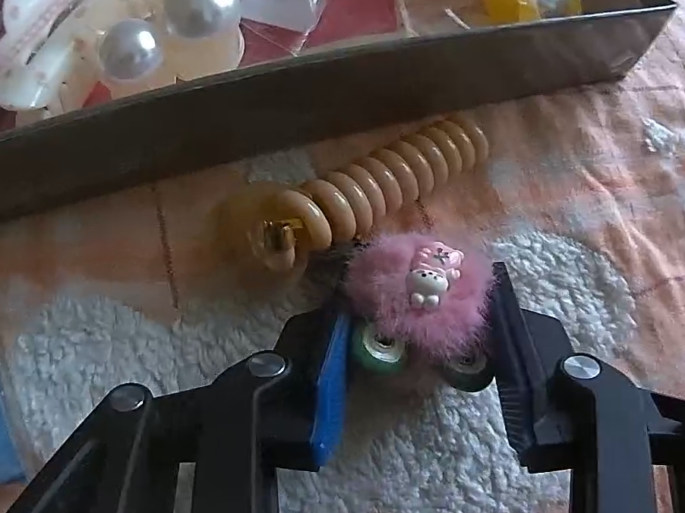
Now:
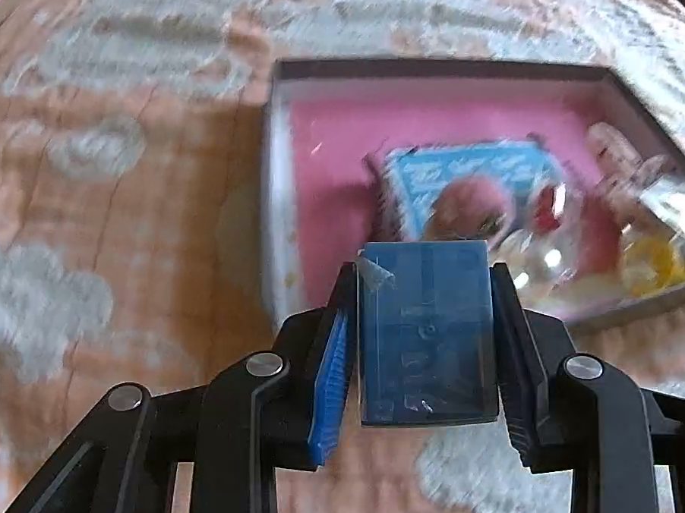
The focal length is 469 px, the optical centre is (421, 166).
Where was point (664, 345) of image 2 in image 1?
[514, 158]
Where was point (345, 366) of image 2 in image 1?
on the gripper
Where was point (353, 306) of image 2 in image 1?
on the gripper
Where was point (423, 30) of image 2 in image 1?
out of view
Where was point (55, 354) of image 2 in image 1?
out of view
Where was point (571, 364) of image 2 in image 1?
on the gripper
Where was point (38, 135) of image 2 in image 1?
out of view
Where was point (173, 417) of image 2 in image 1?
on the gripper
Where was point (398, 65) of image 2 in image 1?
out of view
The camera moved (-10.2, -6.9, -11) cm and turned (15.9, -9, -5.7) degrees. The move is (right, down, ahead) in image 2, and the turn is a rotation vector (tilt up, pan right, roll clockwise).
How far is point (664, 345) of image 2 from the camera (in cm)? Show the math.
In image 1: (514, 158)
Lens distortion: too large to triangulate
Depth by eye ≈ 24.8 cm
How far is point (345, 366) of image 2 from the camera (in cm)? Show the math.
In image 1: it moves with the camera, so can't triangulate
Depth by eye ≈ 9.1 cm
